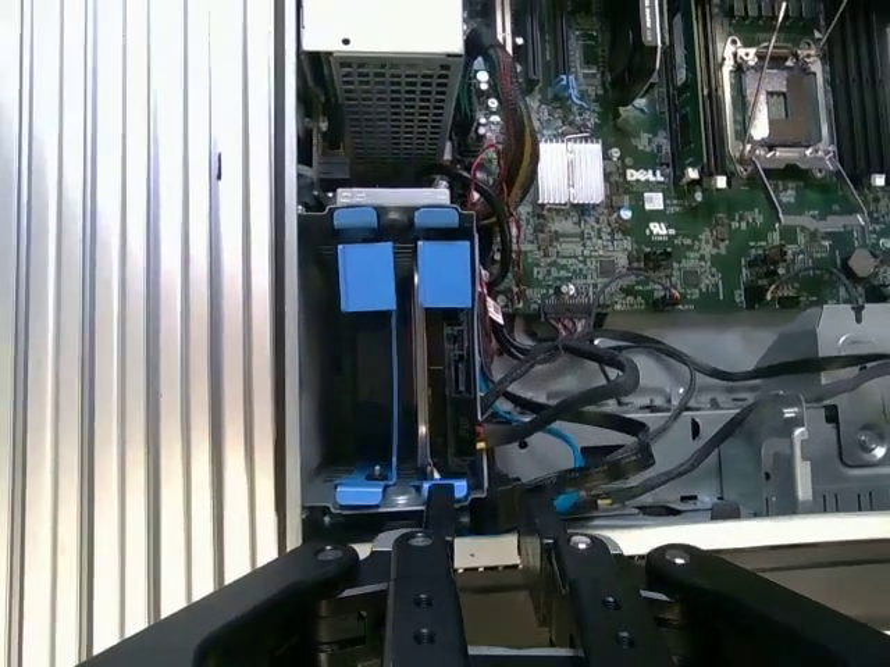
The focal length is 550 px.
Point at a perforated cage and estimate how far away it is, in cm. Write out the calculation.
Pixel: (397, 100)
Opposite edges: (344, 115), (451, 115)
Span in pixels = 451 − 344 = 107 px
Physical span ≈ 5.0 cm
Distance from the camera = focal length × physical span / span in pixels = 550 × 5.0 / 107 = 25.7 cm
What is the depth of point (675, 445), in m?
0.276
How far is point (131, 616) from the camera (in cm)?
32.5
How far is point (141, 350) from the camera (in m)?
0.342
